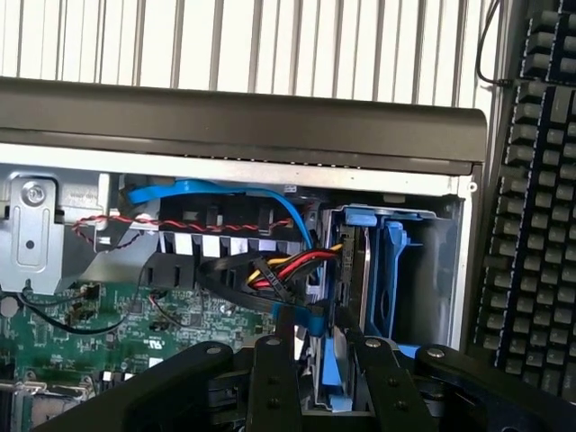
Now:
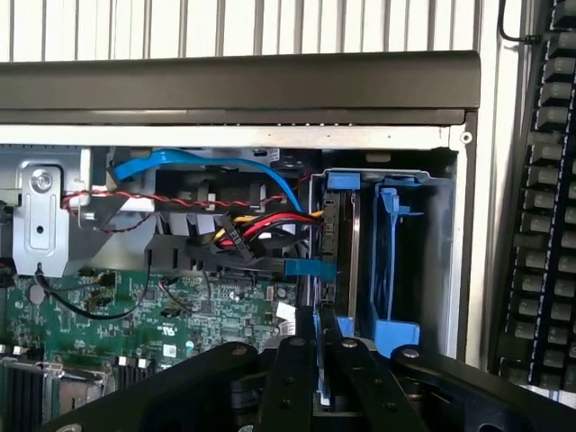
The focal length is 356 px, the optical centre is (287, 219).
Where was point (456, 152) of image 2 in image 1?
[463, 199]
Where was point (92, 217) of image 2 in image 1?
[107, 241]
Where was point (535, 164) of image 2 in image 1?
[505, 194]
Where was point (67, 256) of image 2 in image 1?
[60, 273]
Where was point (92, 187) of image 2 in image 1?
[109, 212]
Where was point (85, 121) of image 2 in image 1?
[107, 146]
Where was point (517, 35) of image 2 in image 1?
[491, 77]
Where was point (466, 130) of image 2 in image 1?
[472, 180]
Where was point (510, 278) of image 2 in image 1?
[479, 295]
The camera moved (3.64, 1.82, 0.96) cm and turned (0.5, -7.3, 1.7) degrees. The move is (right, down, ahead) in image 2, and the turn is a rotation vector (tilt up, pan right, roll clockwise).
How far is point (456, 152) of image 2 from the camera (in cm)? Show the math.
Match in image 1: (463, 199)
Lens distortion: small
Corrected for the turn = (463, 199) rotated by (-0.5, 7.3, -1.7) degrees = (523, 194)
Parallax in x = 523 - 456 = 67 px
Pixels from centre = 523 - 287 = 236 px
Depth = (focal length * move right - pixels from centre * move ahead) / parallax = (356 * 3.64 - 236 * 0.96) / 67 = (1295.84 - 226.56) / 67 = 1069.28 / 67 = 16.0 cm
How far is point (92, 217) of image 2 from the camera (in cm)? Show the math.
Match in image 1: (107, 241)
Lens distortion: small
Corrected for the turn = (107, 241) rotated by (-0.5, 7.3, -1.7) degrees = (161, 247)
Parallax in x = 161 - 92 = 69 px
Pixels from centre = 161 - 287 = -126 px
Depth = (focal length * move right - pixels from centre * move ahead) / parallax = (356 * 3.64 - (-126) * 0.96) / 69 = (1295.84 - (-120.96)) / 69 = 1416.8 / 69 = 20.5 cm
